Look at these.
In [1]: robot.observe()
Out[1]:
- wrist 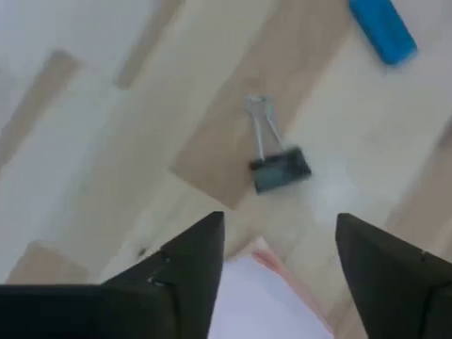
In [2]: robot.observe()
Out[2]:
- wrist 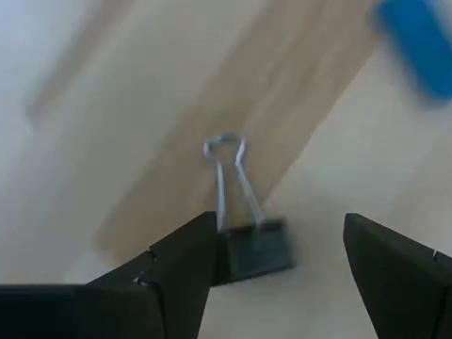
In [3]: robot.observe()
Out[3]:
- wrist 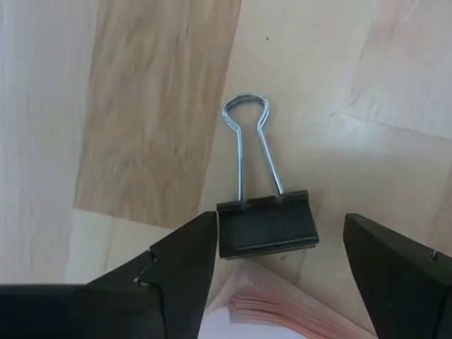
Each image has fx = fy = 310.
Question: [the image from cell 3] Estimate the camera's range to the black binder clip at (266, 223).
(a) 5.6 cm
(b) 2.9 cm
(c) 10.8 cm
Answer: (c)

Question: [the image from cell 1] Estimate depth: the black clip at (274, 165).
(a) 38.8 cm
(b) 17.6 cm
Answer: (b)

